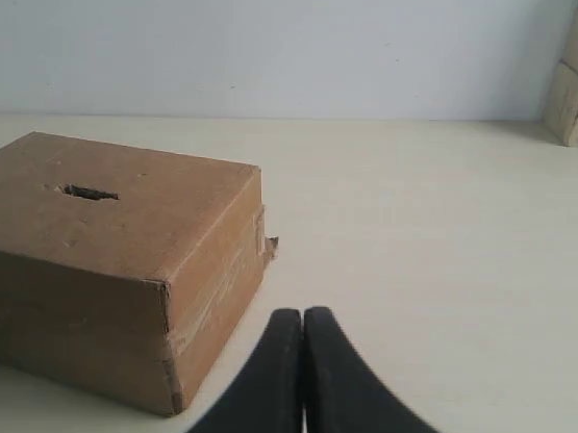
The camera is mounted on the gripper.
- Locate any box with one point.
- column 99, row 276
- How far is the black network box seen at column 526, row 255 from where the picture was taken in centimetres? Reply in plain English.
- I can't find the black network box in this picture.
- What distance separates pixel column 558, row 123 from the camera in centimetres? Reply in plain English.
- The depth is 62.8 cm.
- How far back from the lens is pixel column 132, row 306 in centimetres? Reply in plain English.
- Approximately 27.0 cm.
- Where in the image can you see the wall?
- column 276, row 36
